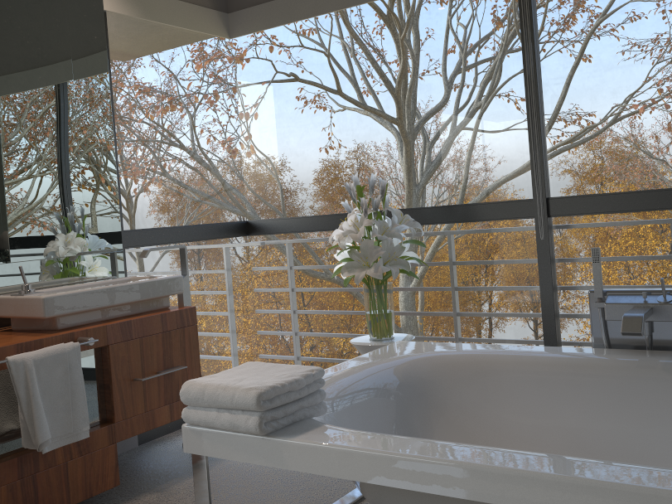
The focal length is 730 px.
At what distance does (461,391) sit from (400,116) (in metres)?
13.0

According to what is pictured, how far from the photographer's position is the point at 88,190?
137 inches

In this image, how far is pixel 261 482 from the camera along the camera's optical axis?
3084 mm

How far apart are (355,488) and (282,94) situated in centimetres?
466

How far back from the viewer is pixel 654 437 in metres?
2.47

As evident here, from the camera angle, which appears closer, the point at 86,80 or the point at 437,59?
the point at 86,80

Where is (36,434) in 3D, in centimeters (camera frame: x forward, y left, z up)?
(257, 104, -63)

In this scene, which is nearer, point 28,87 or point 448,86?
point 28,87

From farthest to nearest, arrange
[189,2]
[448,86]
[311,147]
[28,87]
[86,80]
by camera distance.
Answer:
[448,86], [311,147], [189,2], [86,80], [28,87]

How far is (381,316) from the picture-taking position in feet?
11.2

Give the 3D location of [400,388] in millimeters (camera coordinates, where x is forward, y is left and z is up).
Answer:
(2791, -243, -511)

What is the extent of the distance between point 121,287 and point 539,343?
14.9 feet

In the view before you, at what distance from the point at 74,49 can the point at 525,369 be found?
248cm

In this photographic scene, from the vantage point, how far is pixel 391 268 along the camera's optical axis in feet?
10.8

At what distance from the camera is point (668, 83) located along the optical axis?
4736 mm

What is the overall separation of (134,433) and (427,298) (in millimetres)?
56615

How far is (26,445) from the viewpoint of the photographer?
2598mm

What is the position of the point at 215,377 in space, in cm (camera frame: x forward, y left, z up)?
(219, 36, -37)

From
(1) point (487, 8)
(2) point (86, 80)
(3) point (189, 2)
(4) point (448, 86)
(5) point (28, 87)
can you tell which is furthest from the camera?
(4) point (448, 86)

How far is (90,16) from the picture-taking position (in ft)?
11.5

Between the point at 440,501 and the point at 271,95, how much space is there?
5.47 meters

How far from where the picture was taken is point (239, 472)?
10.5 feet
